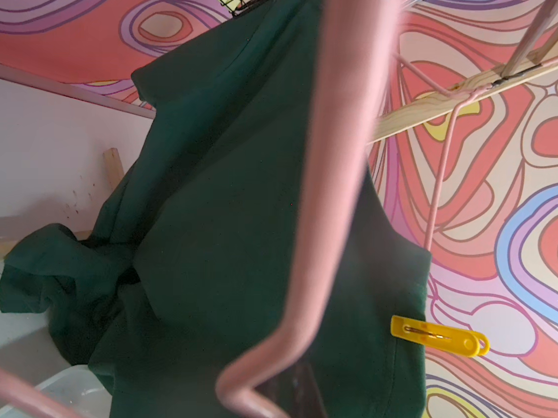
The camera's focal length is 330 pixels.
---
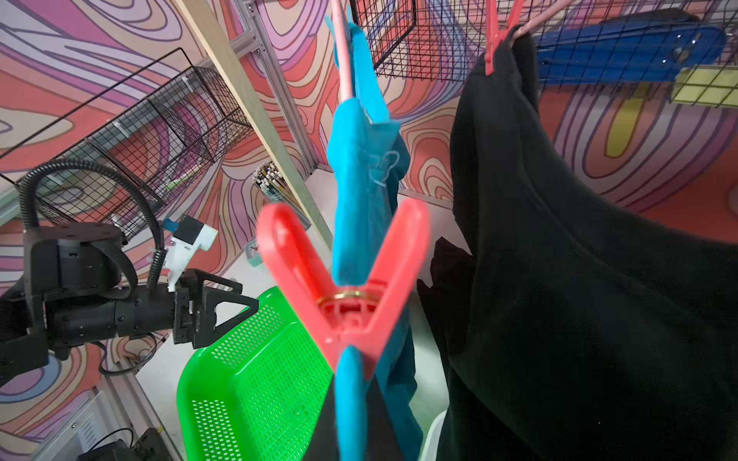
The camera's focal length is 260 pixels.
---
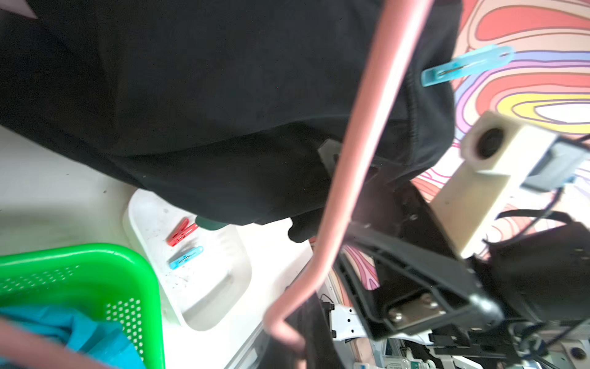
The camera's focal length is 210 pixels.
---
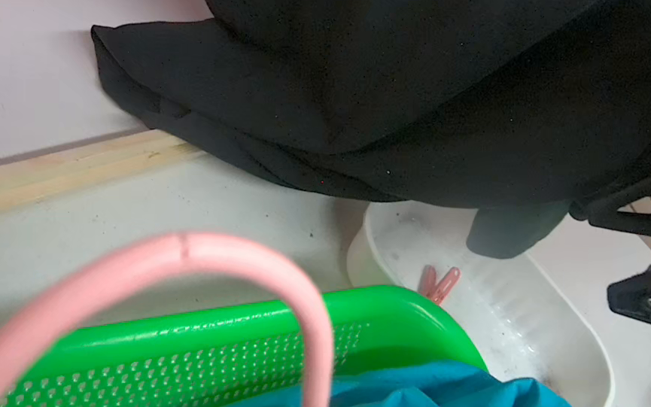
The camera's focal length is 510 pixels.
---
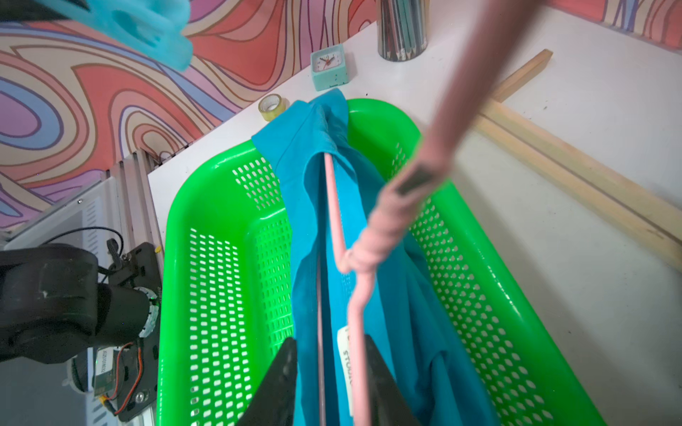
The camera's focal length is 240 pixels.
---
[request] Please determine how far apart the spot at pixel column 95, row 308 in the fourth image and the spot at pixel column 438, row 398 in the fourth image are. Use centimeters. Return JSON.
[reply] {"value_cm": 31.6}
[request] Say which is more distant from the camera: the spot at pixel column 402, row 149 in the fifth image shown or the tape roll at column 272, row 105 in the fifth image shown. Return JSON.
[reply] {"value": "tape roll at column 272, row 105 in the fifth image shown"}
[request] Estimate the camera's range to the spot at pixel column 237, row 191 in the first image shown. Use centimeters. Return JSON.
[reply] {"value_cm": 34.8}
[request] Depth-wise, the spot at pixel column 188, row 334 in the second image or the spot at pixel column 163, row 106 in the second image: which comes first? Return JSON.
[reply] {"value": "spot at pixel column 188, row 334 in the second image"}
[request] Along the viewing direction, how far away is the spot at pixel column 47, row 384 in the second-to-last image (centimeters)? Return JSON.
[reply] {"value_cm": 25.4}
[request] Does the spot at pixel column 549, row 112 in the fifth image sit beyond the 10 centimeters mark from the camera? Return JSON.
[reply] {"value": true}
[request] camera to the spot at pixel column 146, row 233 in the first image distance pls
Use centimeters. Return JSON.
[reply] {"value_cm": 46.1}
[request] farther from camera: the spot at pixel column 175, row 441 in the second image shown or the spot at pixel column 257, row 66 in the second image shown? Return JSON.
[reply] {"value": "spot at pixel column 257, row 66 in the second image shown"}
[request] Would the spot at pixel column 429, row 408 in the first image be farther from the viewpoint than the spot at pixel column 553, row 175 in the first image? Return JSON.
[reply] {"value": true}
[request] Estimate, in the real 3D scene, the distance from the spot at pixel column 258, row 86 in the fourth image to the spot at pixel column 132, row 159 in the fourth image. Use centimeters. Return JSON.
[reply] {"value_cm": 12.2}
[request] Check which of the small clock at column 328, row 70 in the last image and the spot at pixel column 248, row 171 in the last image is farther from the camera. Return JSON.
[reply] {"value": "small clock at column 328, row 70 in the last image"}
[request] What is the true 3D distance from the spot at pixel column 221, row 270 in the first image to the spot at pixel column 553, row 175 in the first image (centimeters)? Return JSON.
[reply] {"value_cm": 54.3}
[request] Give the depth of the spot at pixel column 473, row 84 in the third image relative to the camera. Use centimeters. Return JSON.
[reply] {"value_cm": 49.9}
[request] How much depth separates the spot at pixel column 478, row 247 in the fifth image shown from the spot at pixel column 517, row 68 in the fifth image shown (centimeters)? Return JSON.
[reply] {"value_cm": 15.6}
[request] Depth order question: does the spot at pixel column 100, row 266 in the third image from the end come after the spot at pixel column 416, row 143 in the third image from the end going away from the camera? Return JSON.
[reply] {"value": true}
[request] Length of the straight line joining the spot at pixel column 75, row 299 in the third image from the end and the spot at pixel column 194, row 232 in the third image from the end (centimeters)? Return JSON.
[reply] {"value_cm": 17.6}
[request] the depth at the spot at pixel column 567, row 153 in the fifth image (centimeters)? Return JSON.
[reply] {"value_cm": 24.1}
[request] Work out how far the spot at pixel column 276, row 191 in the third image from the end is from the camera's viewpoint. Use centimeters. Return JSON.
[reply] {"value_cm": 24.0}
